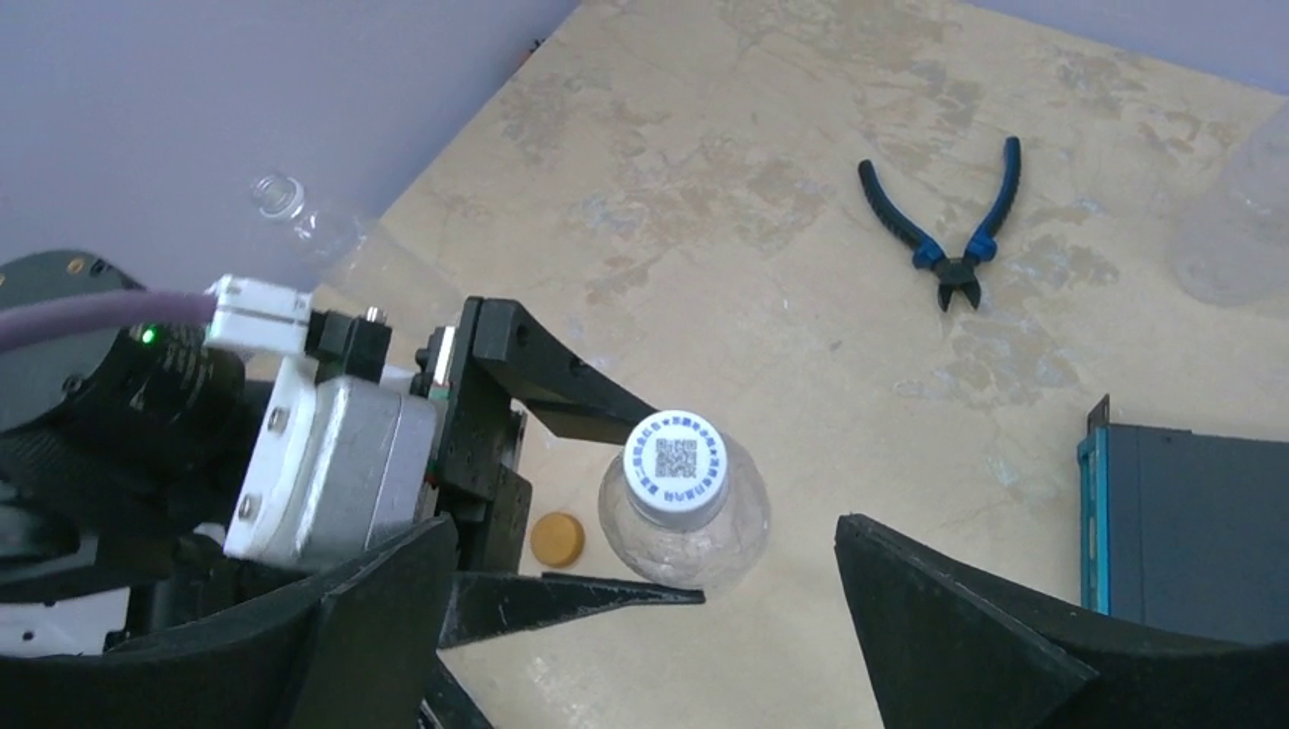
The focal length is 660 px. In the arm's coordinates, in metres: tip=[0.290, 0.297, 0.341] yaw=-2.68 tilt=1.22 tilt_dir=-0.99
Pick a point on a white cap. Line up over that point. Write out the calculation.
White cap: pixel (674, 459)
Spot straight below the gripper: (799, 644)
Gap right in the picture ~ 0.000 m
Gap up in the picture ~ 0.027 m
Picture right, in the arm's axes = (cos(yaw), sin(yaw)) = (cos(-2.68), sin(-2.68)) = (-0.895, -0.445)
Picture up, in the arm's axes = (-sin(yaw), cos(yaw)) = (0.445, -0.895)
Move = gap right * picture right + gap up * picture up = 0.000 * (-0.895, -0.445) + 0.027 * (0.445, -0.895) = (0.012, -0.024) m
New position = tip + move = (0.290, 0.297) + (0.012, -0.024) = (0.302, 0.273) m
Distance to move = sqrt(0.012**2 + (-0.024)**2) = 0.027 m
Lined up before moving (within 0.02 m)? 0.027 >= 0.02, so no
